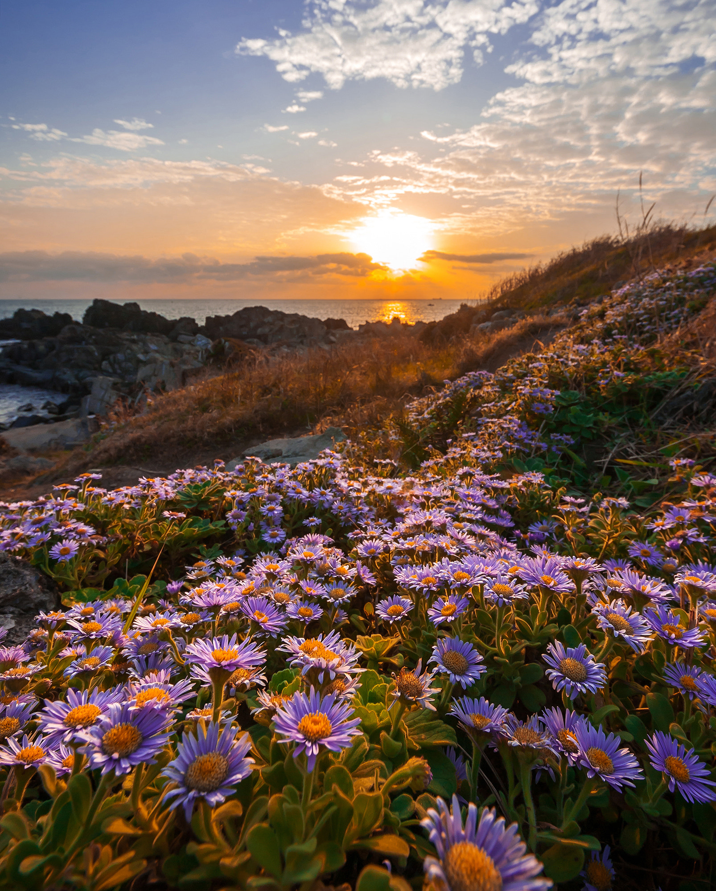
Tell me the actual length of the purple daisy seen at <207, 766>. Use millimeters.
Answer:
42 mm
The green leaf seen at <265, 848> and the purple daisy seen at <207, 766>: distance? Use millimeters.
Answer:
36 mm
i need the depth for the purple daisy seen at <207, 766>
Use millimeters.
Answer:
201 mm
